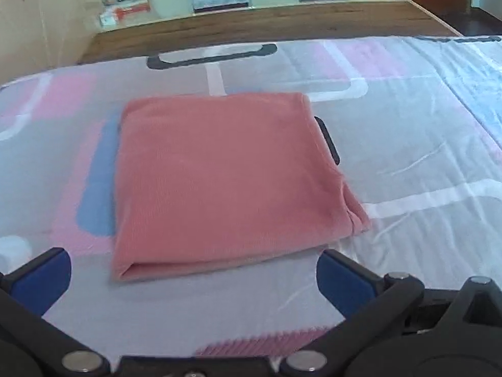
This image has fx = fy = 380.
> Does the pink garment surpass 50 cm in width? Answer yes or no.
no
> Tell me: the wooden ledge or the patterned bed sheet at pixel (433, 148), which is nearer the camera? Tell me briefly.
The patterned bed sheet, by the look of it.
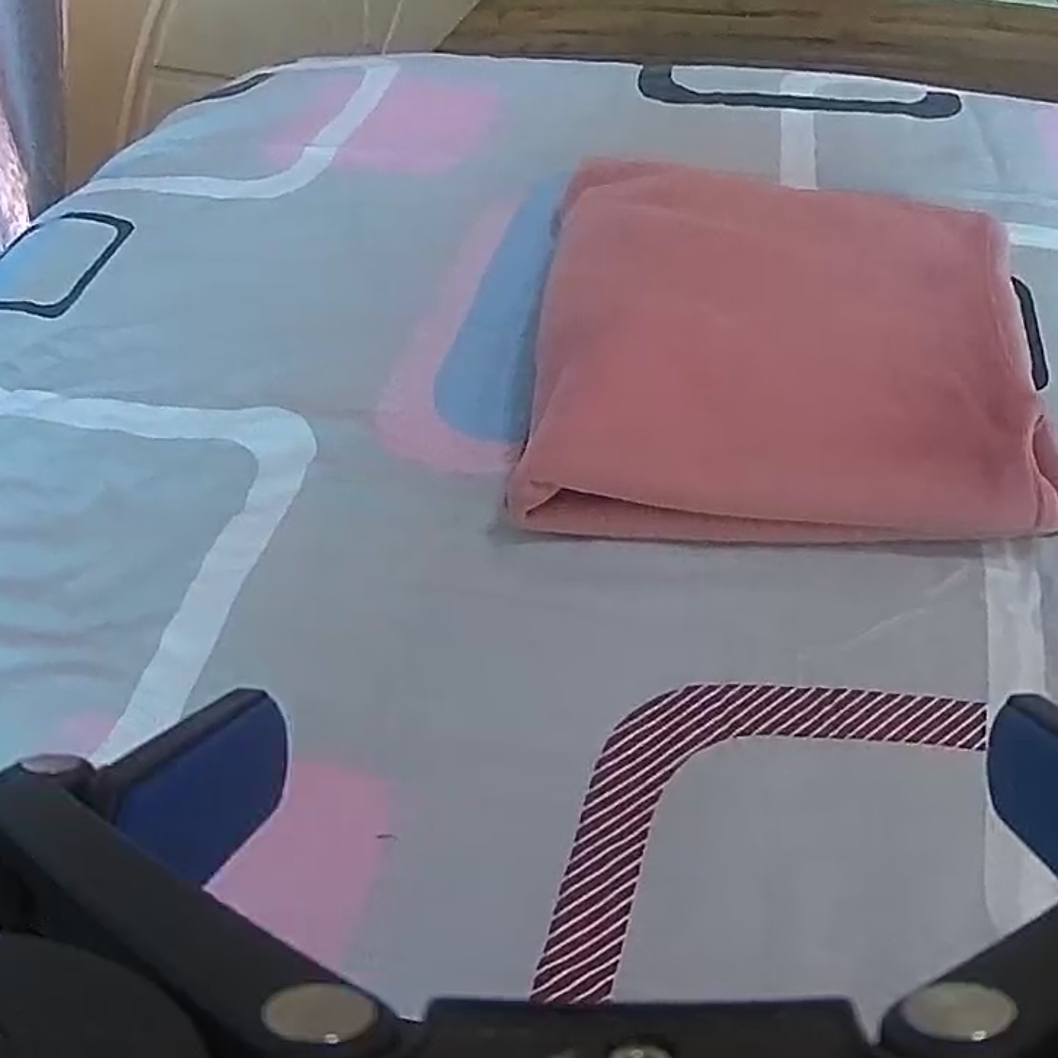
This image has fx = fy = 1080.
> Does the salmon-pink soft cloth garment surpass 11 cm in width? Answer yes or no.
yes
